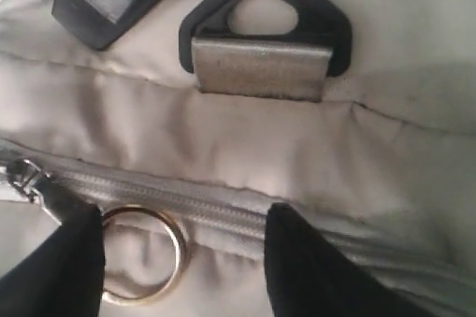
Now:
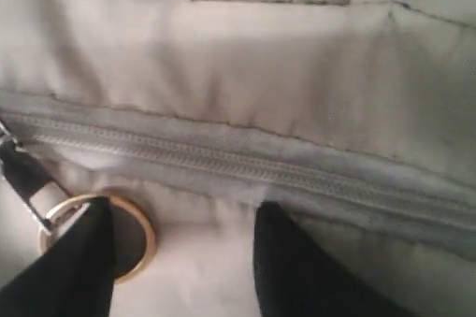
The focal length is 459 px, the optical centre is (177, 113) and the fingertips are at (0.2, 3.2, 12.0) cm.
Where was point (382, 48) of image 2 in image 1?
[345, 133]
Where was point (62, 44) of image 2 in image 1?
[96, 120]
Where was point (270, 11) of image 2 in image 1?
[261, 103]
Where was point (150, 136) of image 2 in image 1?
[158, 189]
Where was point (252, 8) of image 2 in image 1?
[247, 100]
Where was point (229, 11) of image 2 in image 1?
[230, 102]
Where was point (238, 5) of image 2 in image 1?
[237, 97]
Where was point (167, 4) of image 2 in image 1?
[182, 94]
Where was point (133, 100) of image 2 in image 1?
[147, 164]
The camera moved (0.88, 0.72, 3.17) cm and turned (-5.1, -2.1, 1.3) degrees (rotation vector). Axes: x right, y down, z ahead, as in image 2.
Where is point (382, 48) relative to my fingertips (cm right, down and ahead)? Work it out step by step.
In image 1: (345, 133)
Lens distortion: small
With the camera's turn undone = (345, 133) rotated by (5.1, 2.1, -1.3) degrees = (364, 88)
Shift in y = 88 - 48 = 40 px
Pixels from centre = 88 - 113 = -25 px
Depth = (focal length · move down - pixels from centre · move ahead) / shift = (459 · 0.72 - (-25) · 3.17) / 40 = (330.48 - (-79.25)) / 40 = 409.73 / 40 = 10.2 cm
Right of the camera = (x - centre x) · depth / focal length = (382 - 177) · 10.2 / 459 = 4.6 cm
Down from the camera = (y - centre y) · depth / focal length = (48 - 113) · 10.2 / 459 = -1.4 cm
Offset = (right, down, depth) - fingertips = (4.6, -1.4, 10.2) - (0.2, 3.2, 12.0) = (4.4, -4.6, -1.8) cm
Would closing now pinch that exact spot? no
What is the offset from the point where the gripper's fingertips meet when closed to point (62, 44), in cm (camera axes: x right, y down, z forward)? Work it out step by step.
In image 1: (96, 120)
Lens distortion: small
With the camera's turn undone = (96, 120) rotated by (5.1, 2.1, -1.3) degrees = (113, 81)
Shift in x = 113 - 62 = 51 px
Pixels from centre = 113 - 177 = -64 px
Depth = (focal length · move right - pixels from centre · move ahead) / shift = (459 · 0.88 - (-64) · 3.17) / 51 = (403.92 - (-202.88)) / 51 = 606.8 / 51 = 11.9 cm
Right of the camera = (x - centre x) · depth / focal length = (62 - 177) · 11.9 / 459 = -3.0 cm
Down from the camera = (y - centre y) · depth / focal length = (44 - 113) · 11.9 / 459 = -1.8 cm
Offset = (right, down, depth) - fingertips = (-3.0, -1.8, 11.9) - (0.2, 3.2, 12.0) = (-3.2, -5.0, -0.1) cm
Would closing now pinch that exact spot? no
